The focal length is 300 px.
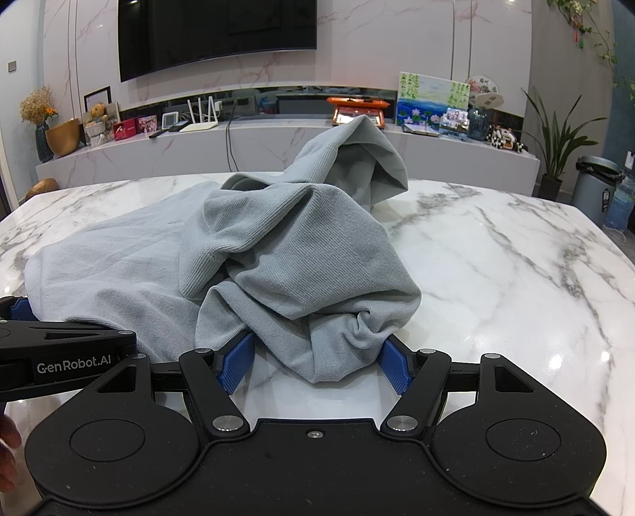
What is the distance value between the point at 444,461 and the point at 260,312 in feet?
0.42

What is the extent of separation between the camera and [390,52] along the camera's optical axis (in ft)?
4.00

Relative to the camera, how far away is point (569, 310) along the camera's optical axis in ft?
0.61

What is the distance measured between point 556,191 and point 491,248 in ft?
5.31

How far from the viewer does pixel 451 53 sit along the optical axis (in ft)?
3.81

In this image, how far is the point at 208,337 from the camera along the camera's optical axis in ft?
0.51

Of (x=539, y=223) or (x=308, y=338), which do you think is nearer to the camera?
(x=308, y=338)

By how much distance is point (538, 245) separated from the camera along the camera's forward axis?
27.1 centimetres

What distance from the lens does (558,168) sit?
121.6cm

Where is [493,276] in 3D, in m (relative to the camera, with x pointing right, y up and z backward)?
(0.153, -0.008, -0.226)

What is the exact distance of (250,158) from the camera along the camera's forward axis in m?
1.40

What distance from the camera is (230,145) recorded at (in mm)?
1368

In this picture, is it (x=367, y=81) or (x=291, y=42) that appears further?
(x=367, y=81)

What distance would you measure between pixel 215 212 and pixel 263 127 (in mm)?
1320

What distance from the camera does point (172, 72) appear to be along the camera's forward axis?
135.4cm

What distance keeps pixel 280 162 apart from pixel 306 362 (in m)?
1.38

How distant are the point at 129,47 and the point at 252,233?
2.00 meters

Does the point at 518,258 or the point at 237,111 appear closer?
the point at 518,258

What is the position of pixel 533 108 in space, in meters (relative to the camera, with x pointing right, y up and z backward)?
(1.273, 0.935, -1.216)

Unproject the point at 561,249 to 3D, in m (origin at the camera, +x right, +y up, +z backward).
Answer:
(0.292, 0.021, -0.266)

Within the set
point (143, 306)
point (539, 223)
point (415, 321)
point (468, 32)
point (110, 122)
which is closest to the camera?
point (143, 306)

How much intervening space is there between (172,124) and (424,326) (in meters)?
1.88

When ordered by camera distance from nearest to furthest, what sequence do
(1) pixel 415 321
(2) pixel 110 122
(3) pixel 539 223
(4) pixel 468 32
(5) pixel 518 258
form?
(1) pixel 415 321 < (5) pixel 518 258 < (3) pixel 539 223 < (4) pixel 468 32 < (2) pixel 110 122
